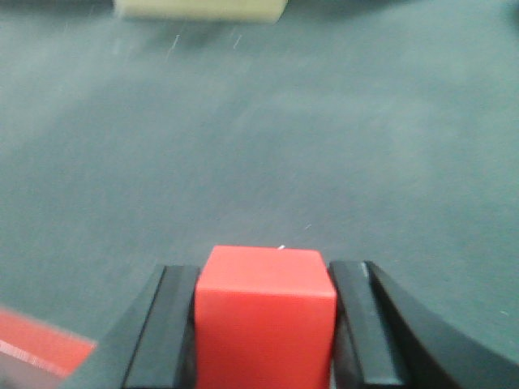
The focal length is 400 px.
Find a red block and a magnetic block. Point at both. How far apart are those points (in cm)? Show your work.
Red block: at (265, 301), depth: about 9.7 cm
Magnetic block: at (40, 354), depth: about 34.6 cm
Gap across the image: about 22.5 cm
Depth gap = 34.6 - 9.7 = 24.9 cm
Straight-line distance = sqrt(gap across the image^2 + depth gap^2) = sqrt(22.5^2 + 24.9^2) = 33.6 cm
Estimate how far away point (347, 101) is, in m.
0.683
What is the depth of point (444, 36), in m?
0.885
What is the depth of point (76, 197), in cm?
51.3
